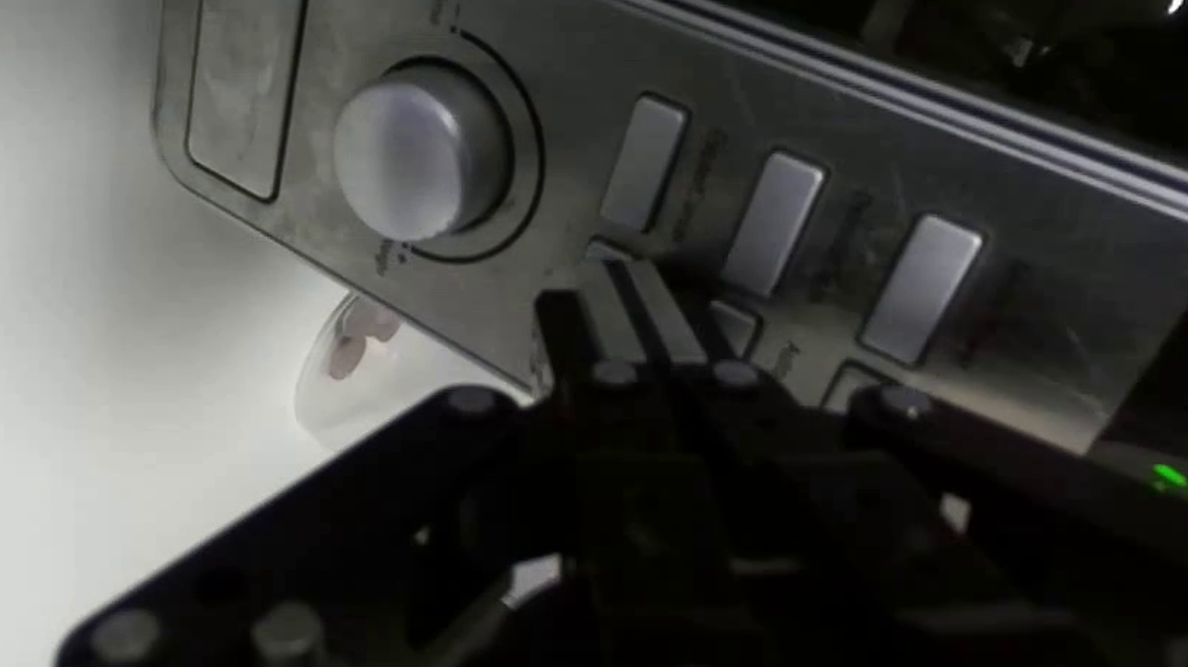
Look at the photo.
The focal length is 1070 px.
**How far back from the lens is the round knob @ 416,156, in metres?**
Its depth is about 0.172 metres.

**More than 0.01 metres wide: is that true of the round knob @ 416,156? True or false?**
true

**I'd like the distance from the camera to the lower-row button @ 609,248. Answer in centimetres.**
I'd estimate 16.7 centimetres.

